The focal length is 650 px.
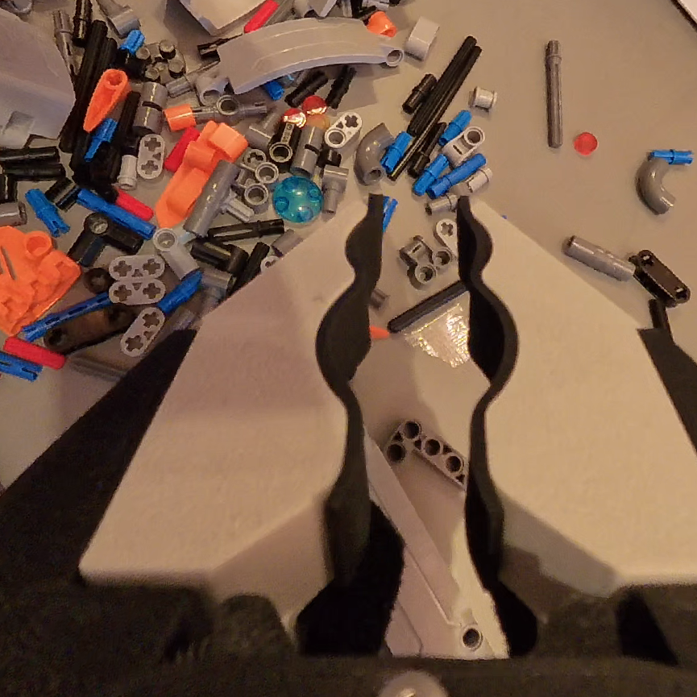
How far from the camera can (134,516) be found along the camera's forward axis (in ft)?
0.242

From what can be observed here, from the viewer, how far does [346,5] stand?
0.722 feet

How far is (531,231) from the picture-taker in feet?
0.715

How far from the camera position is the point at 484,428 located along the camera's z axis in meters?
0.080

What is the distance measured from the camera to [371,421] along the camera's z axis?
0.667 feet

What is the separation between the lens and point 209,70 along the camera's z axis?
208mm

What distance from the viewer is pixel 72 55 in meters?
0.210

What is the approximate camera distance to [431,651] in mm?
187
